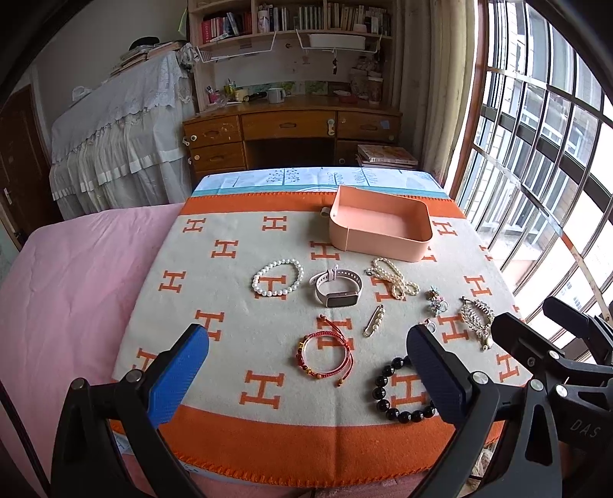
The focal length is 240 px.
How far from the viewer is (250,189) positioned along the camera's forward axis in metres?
0.538

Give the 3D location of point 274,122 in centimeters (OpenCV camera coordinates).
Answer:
(-15.7, -70.5, 105.1)

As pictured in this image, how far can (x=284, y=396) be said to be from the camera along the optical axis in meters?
0.234

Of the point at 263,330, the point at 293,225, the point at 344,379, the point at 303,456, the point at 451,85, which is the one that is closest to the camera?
the point at 303,456

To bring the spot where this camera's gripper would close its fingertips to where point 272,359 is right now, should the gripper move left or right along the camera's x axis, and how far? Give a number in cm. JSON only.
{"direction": "left", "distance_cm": 3.9}

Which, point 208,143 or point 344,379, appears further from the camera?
point 208,143

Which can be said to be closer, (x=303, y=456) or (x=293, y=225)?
(x=303, y=456)

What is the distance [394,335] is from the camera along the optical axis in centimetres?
28.1

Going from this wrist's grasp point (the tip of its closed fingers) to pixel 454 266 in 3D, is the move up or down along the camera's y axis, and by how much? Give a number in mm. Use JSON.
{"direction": "up", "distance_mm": 23}

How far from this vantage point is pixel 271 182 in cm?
55.7

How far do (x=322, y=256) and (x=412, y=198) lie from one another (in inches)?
11.30

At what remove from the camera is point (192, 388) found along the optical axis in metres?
0.236

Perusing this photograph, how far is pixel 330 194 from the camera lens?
508 millimetres

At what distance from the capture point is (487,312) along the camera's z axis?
280mm

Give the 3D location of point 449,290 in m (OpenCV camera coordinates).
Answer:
(0.231, 0.048, 0.324)

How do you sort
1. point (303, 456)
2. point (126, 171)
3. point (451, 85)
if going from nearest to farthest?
point (303, 456)
point (451, 85)
point (126, 171)

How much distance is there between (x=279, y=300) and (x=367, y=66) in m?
1.580

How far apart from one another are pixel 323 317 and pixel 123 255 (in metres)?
0.658

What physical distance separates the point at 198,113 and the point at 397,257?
1.423 metres

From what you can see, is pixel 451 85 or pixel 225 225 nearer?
pixel 225 225

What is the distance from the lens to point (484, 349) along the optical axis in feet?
0.805

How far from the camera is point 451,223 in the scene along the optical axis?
438mm

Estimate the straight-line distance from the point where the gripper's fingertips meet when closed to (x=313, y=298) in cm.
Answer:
19.6

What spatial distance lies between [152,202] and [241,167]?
64.1 cm

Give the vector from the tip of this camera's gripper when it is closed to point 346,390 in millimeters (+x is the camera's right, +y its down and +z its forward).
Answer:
(48, 114, 107)

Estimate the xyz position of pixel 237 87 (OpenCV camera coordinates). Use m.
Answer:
(-0.476, -1.211, 1.280)

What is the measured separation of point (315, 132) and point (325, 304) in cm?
105.6
